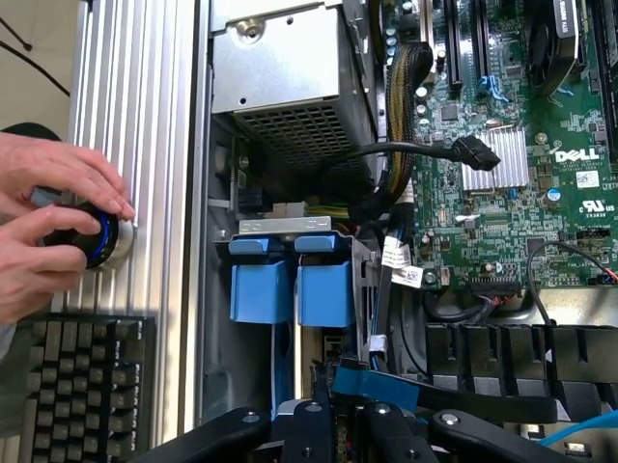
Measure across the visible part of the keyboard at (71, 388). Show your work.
Real size ≈ 12.3 cm
Edge pixels: (27, 386), (152, 393)
Apparent size = √((152 - 27)² + (393 - 386)²) = 125 px
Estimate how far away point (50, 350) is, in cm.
35.7
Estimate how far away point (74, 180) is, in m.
0.325
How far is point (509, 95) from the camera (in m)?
0.286
